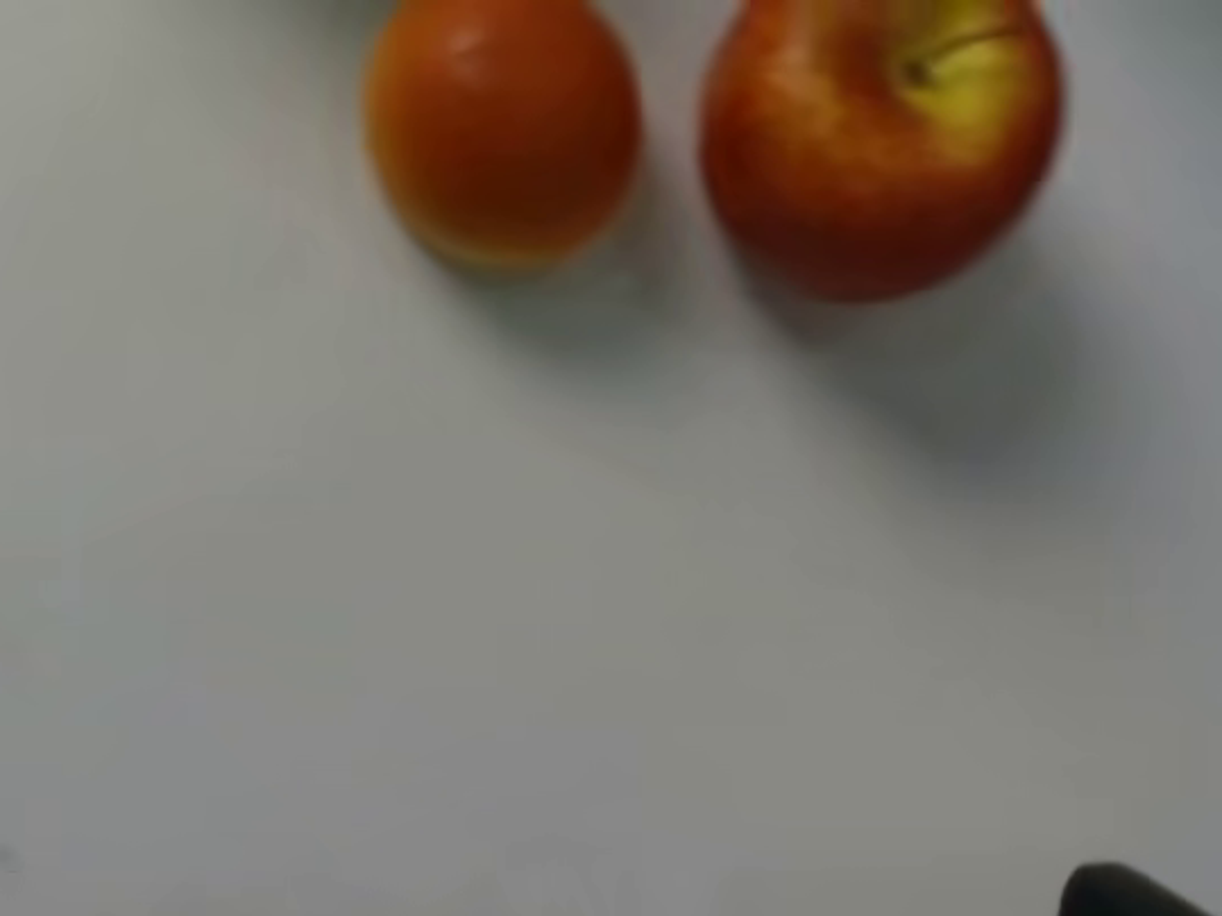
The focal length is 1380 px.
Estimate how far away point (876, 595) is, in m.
0.367
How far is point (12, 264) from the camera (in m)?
0.330
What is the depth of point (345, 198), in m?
0.342
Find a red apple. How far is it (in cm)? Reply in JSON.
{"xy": [880, 134], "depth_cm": 29.3}
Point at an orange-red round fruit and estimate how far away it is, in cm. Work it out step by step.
Position in the image: (502, 119)
Endpoints: (366, 134), (642, 134)
Apparent size = 642 - 366 = 276 px
Physical size ≈ 6.1 cm
Distance = focal length · physical size / apparent size = 1380 · 6.1 / 276 = 30.5 cm
